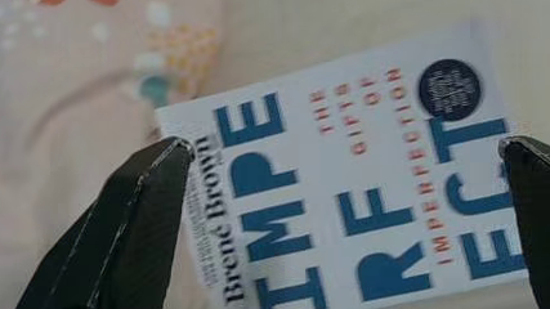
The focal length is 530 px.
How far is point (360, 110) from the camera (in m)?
0.306
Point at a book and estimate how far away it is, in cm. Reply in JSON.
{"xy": [347, 193], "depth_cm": 30.6}
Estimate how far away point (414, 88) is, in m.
0.297
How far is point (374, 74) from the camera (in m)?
0.304
